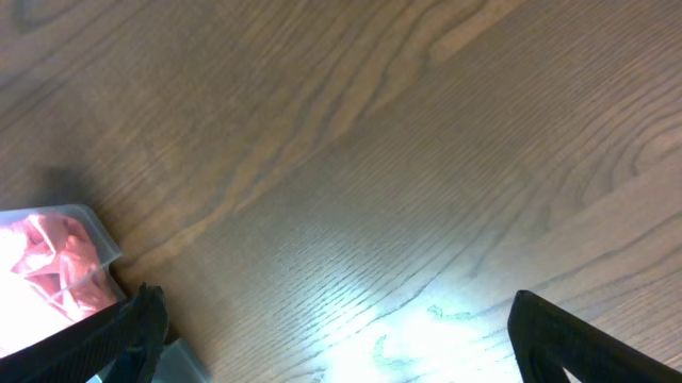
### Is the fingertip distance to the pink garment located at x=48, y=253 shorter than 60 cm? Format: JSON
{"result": true}

